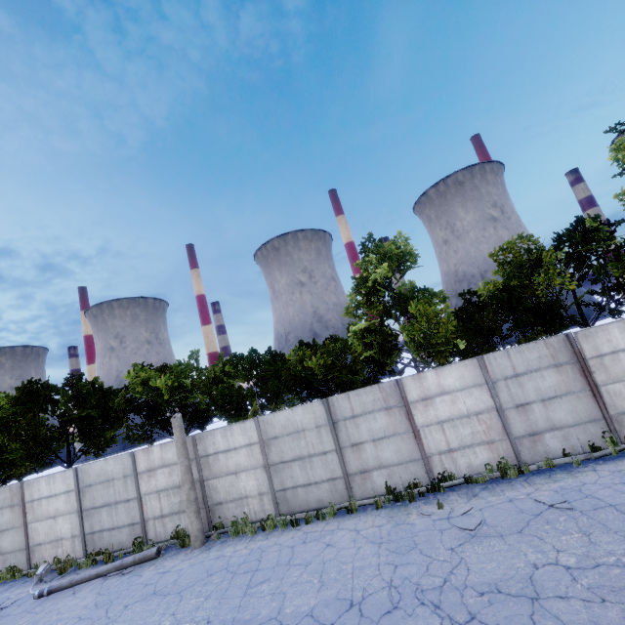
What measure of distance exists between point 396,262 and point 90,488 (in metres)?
17.1

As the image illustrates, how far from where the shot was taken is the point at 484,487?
9633 mm

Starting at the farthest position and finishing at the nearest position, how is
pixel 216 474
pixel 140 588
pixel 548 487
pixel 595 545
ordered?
pixel 216 474, pixel 140 588, pixel 548 487, pixel 595 545

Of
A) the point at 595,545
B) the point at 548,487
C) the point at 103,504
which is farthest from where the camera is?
the point at 103,504

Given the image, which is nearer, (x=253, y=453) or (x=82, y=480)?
(x=253, y=453)

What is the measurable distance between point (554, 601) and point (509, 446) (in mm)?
5820

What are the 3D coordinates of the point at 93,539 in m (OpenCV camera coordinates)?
(-9.35, 9.68, 13.32)

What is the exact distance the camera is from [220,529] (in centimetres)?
1206

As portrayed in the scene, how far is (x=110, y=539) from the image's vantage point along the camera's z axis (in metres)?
13.1

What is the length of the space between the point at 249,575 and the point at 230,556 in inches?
67.8

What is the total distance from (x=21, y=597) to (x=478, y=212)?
90.7m

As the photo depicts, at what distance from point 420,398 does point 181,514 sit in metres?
10.6

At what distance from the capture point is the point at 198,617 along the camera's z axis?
7398 millimetres

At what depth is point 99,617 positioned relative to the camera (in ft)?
28.2

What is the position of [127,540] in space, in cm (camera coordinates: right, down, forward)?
(-768, 947, 1298)

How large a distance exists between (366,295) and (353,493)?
25.8ft

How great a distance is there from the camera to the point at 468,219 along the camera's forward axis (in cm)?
7806

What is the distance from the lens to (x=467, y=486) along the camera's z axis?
32.9 ft

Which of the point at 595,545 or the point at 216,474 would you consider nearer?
the point at 595,545

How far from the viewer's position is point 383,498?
1060 centimetres

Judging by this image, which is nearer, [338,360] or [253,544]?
[253,544]

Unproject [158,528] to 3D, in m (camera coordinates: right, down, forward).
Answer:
(-6.28, 8.83, 12.75)

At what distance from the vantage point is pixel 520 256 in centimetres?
1738
